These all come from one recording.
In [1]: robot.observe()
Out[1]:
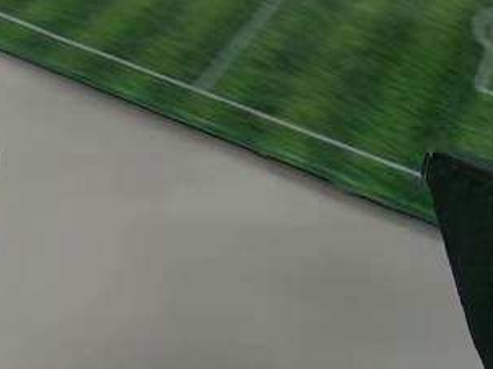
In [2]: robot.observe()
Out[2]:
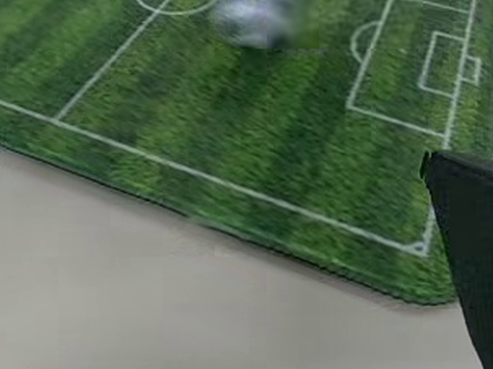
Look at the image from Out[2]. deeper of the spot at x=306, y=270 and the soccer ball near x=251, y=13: The soccer ball near x=251, y=13
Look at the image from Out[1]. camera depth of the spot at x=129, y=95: 187 millimeters
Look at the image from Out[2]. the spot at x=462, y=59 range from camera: 222 millimeters
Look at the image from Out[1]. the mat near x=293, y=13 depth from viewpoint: 225 millimeters
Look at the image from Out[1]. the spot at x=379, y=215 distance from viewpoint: 167 millimeters
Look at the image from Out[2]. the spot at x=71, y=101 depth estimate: 185 millimeters
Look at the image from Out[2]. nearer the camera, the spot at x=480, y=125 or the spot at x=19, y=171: The spot at x=19, y=171
